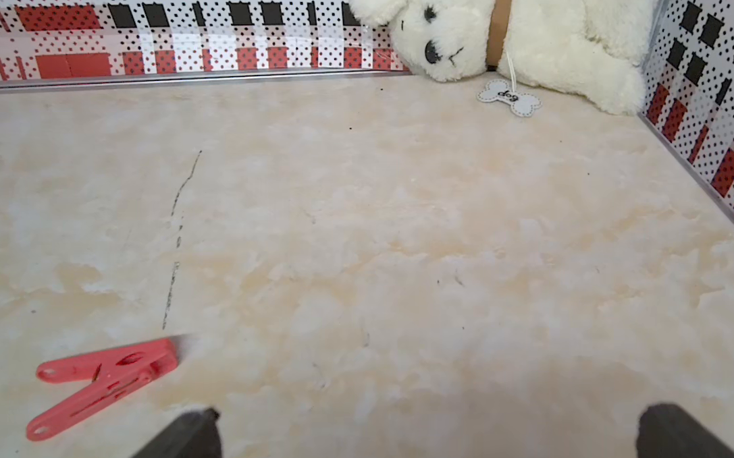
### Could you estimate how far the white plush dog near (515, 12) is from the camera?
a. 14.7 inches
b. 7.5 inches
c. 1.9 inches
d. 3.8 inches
a.

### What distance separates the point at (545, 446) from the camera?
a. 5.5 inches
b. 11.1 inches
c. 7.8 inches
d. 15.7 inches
c.

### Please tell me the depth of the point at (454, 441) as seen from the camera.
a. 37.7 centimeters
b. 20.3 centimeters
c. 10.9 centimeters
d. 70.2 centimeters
b.

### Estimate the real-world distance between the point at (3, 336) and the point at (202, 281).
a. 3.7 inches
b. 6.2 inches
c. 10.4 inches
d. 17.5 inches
a.

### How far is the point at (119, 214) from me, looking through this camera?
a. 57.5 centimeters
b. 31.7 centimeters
b.

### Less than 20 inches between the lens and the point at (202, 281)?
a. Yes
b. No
a.

